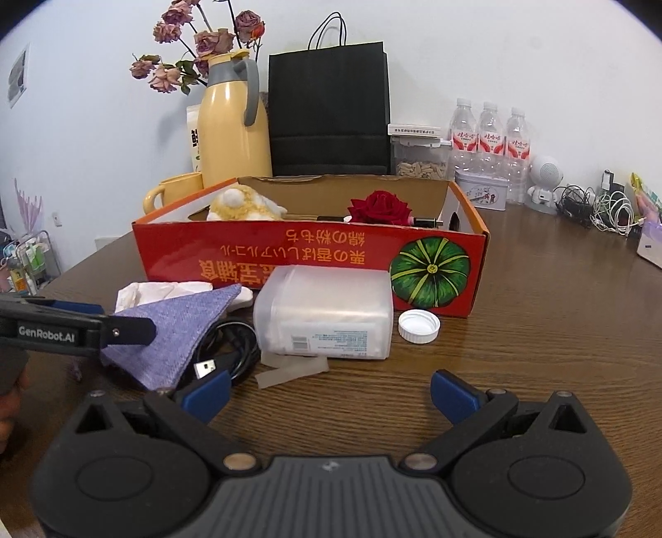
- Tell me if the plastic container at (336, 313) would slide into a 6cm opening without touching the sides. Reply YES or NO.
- NO
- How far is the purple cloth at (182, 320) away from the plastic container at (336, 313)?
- 10.5cm
